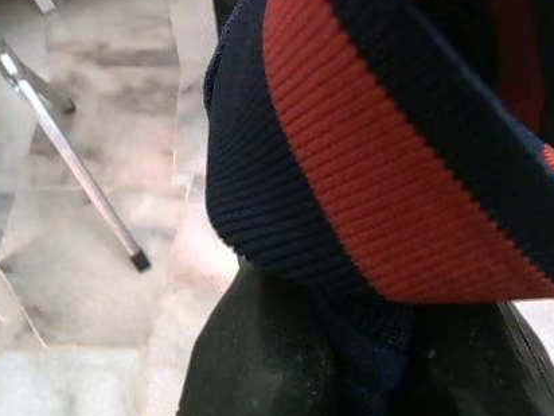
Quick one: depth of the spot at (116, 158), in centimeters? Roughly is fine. about 101 centimeters
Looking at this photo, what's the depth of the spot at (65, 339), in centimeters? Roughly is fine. about 83 centimeters
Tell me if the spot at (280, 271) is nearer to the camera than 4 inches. yes
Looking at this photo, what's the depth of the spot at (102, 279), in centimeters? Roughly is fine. about 87 centimeters
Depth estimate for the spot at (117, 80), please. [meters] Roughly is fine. about 1.13 meters
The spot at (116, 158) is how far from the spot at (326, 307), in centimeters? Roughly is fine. about 100 centimeters
